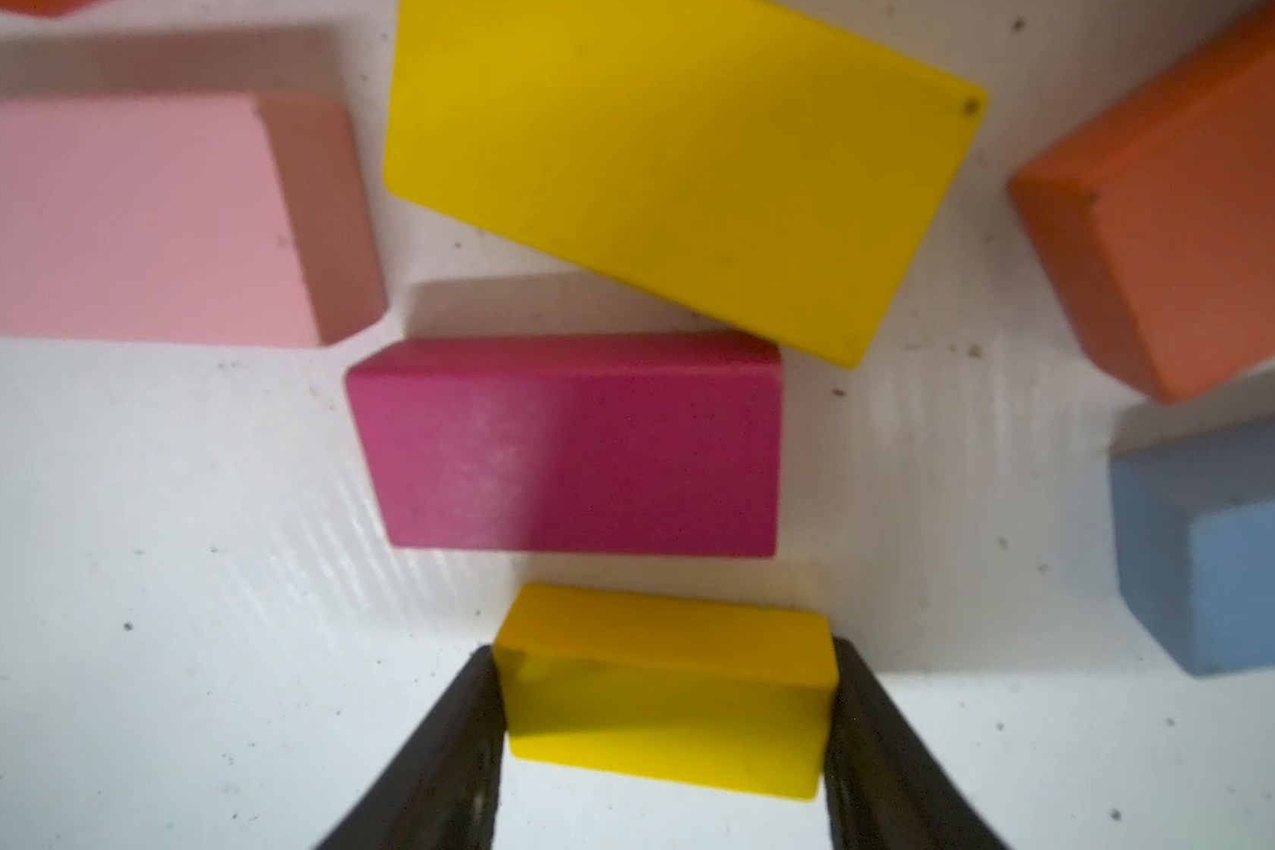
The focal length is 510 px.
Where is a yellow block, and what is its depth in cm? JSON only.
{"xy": [654, 687], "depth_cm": 8.6}
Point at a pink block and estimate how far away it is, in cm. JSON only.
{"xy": [579, 444], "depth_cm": 7.1}
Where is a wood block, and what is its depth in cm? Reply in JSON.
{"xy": [1195, 211], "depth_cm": 5.5}
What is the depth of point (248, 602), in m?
0.107
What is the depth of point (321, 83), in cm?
7.0
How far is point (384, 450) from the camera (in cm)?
7.4
